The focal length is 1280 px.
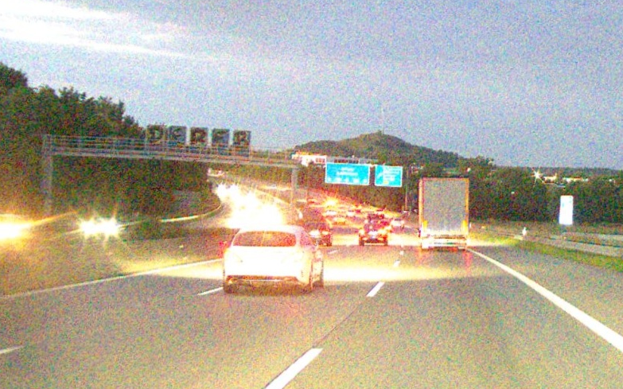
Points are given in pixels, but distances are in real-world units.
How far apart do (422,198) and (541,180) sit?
367 inches

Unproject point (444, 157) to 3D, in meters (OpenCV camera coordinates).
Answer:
(6.97, -1.83, 67.47)

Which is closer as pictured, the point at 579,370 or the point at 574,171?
the point at 579,370

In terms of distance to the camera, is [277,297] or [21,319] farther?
[277,297]

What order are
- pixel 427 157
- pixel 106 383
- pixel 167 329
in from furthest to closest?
pixel 427 157 → pixel 167 329 → pixel 106 383

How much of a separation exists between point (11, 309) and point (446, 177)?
153 feet

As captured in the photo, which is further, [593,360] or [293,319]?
[293,319]

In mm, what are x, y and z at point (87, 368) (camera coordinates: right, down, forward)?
(-2257, 1700, 13530)

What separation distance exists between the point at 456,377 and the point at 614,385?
5.39ft

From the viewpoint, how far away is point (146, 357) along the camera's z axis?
1471 centimetres

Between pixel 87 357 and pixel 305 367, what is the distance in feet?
8.61

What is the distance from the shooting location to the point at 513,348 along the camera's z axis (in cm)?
1560

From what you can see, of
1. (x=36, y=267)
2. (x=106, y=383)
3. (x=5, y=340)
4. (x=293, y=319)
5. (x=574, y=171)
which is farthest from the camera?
(x=574, y=171)

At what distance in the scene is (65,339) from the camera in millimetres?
17095

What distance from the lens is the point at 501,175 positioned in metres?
67.1

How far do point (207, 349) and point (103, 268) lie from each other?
68.4ft

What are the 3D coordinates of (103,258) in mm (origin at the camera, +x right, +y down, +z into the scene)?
(-5622, 1685, 36300)

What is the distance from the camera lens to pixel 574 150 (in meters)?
72.3

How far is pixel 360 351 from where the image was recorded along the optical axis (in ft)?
50.0

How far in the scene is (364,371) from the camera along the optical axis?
13.2 meters

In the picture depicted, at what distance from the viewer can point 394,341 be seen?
54.3 ft

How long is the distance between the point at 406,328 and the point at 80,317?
5312 millimetres

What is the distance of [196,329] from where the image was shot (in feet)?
60.2
